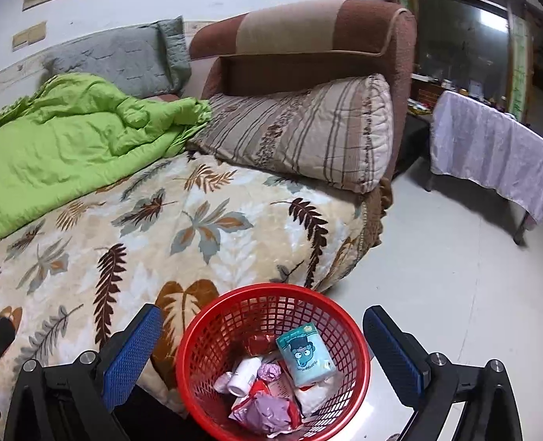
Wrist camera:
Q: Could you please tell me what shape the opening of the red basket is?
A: The opening of the red basket is round.
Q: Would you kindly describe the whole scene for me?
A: A gripper with blue pads is positioned over a container on the floor that holds crumpled items and packaging. Beside it is a bed or sofa with a patterned cover, pillows and a bright green cloth. A table draped with a pale cloth stands on the light floor in the background.
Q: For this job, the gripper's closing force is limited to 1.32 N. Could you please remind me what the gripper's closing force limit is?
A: 1.32 N
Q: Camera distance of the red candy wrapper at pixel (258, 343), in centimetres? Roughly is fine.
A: 30 cm.
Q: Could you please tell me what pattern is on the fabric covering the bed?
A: It has a pattern of leaves on a cream background.
